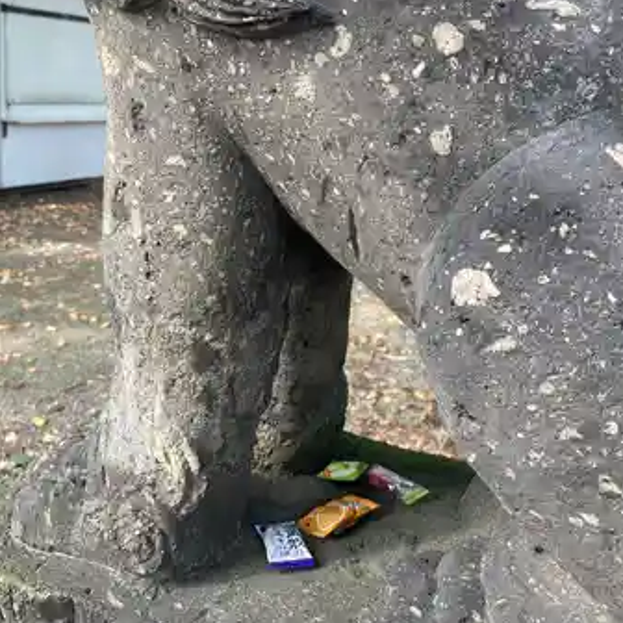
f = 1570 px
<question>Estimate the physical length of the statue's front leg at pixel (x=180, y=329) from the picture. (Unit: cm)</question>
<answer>31.5 cm end to end.</answer>
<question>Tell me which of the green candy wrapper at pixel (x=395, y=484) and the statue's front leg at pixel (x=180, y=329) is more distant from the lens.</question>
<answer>The farther one is the green candy wrapper.</answer>
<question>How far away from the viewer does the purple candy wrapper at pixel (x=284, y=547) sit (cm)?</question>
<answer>Maybe 110.6 cm.</answer>
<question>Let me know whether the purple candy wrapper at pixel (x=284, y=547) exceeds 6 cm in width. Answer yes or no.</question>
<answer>No</answer>
